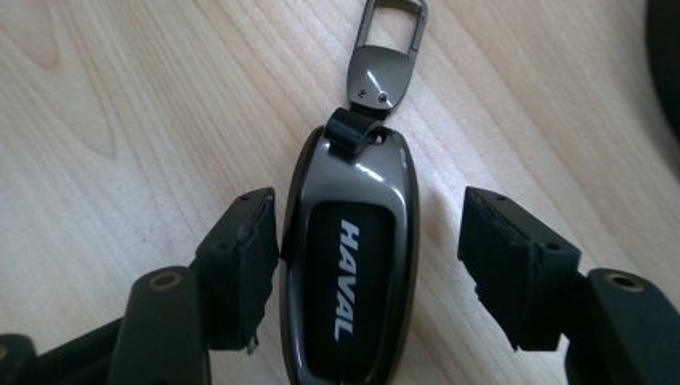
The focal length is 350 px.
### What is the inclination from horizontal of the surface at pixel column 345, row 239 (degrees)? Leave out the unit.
4

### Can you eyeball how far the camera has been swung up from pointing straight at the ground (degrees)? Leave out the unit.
3

